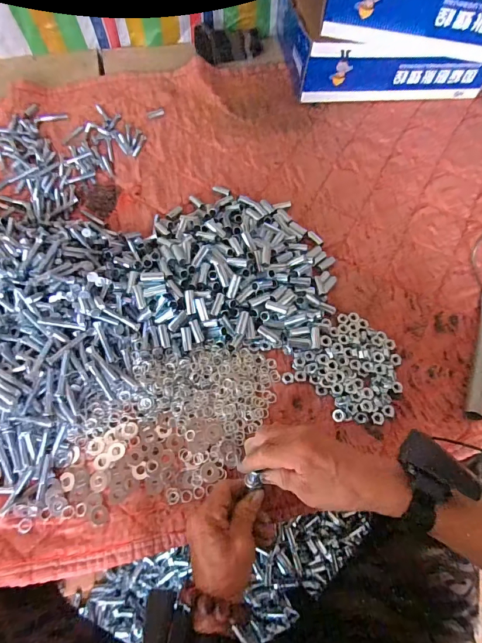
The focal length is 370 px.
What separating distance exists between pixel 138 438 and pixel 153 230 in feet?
1.08

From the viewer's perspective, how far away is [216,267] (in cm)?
51.6

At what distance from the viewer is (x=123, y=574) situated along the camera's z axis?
76.4cm

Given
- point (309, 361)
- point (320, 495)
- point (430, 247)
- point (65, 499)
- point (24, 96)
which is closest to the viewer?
point (320, 495)

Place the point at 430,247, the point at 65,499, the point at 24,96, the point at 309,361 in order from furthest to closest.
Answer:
the point at 24,96 → the point at 430,247 → the point at 309,361 → the point at 65,499

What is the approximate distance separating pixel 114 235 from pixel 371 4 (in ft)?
1.82

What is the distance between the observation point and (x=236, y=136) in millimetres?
701

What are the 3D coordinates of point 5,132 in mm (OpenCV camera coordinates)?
(-427, -342, 662)

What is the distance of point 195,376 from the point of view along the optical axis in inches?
19.50

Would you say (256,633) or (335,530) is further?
(335,530)

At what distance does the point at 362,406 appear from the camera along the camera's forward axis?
499 millimetres

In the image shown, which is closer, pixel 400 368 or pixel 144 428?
pixel 144 428

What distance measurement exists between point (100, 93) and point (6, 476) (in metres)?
0.70

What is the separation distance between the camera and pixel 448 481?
33.3cm

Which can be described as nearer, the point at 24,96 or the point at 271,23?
the point at 24,96

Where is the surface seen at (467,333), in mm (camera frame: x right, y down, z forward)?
(343, 18, 554)

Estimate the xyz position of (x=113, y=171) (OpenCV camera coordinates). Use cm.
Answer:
(-22.7, -26.6, 65.0)

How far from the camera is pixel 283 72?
0.78 metres

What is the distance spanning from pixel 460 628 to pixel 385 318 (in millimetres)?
394

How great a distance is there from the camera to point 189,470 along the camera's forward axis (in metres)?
0.46

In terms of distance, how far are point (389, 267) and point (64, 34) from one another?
812mm

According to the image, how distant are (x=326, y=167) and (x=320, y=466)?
54.2cm

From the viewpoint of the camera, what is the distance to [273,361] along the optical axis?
52.7cm
